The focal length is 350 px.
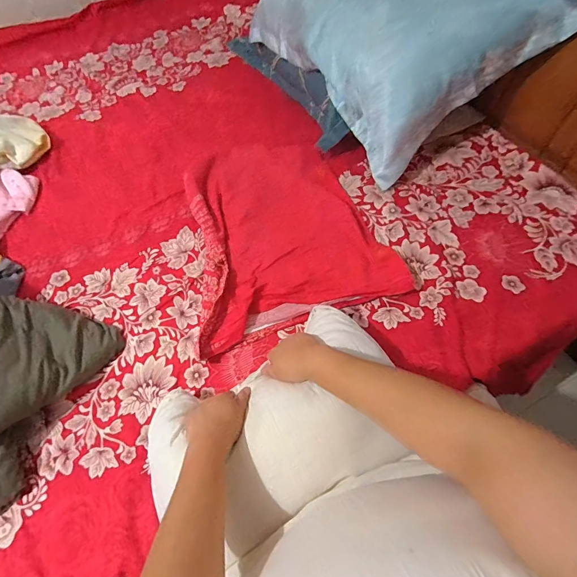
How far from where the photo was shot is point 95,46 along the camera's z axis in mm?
1198

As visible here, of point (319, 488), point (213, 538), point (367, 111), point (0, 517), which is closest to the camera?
point (213, 538)

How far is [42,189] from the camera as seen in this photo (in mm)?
879

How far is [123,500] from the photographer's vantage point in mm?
557

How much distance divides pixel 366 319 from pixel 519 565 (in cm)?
43.2

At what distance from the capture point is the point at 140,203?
0.870m

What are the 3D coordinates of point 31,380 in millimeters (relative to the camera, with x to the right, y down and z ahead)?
(-435, 154, 577)

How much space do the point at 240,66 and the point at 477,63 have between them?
74.2cm

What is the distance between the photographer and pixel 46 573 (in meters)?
0.513

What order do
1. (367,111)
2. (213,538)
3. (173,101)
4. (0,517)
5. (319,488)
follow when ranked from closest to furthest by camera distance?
(213,538)
(319,488)
(0,517)
(367,111)
(173,101)

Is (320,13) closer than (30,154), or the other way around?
(320,13)

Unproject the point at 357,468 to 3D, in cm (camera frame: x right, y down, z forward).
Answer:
(9.0, 23.9, 48.9)

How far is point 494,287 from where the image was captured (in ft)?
2.356

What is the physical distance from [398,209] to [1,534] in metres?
0.946

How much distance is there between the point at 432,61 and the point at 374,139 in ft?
0.593

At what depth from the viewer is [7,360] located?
572 mm

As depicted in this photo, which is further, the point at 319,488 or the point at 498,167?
the point at 498,167

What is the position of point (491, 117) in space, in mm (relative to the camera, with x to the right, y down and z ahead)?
(505, -430, 904)

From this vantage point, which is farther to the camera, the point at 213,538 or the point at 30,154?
the point at 30,154

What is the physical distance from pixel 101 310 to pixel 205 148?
0.524 metres

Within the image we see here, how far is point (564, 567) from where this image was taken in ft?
0.874

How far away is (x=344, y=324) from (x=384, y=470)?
22.5 cm

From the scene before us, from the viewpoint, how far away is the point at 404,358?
2.153 ft
